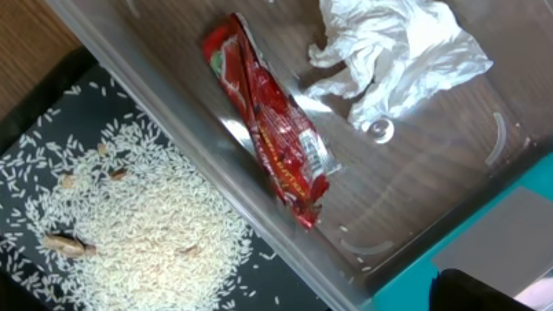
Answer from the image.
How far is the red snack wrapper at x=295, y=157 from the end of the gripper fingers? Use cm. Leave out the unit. 19.5
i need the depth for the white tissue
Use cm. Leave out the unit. 24.6
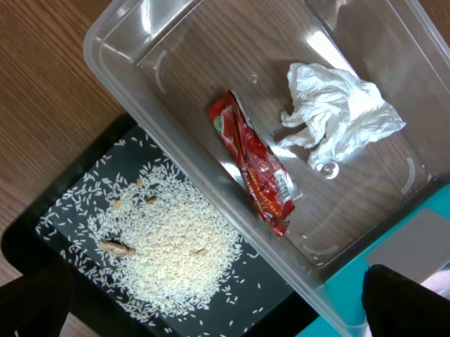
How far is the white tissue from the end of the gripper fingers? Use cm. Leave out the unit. 19.7
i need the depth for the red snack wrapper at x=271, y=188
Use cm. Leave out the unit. 28.3
